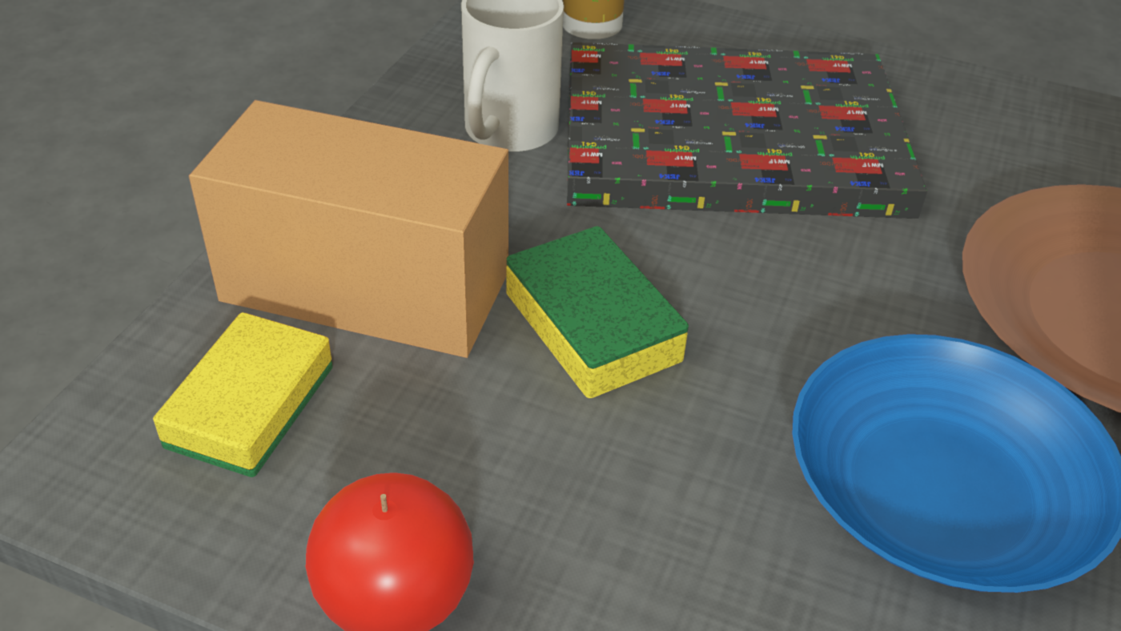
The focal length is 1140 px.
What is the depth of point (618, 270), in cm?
70.4
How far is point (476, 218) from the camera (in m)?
0.64
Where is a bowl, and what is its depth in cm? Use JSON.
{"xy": [959, 463], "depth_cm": 63.7}
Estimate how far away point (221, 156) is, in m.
0.66
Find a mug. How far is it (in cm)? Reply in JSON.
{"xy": [512, 71], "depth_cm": 79.8}
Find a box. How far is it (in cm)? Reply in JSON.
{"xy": [356, 225], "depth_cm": 63.9}
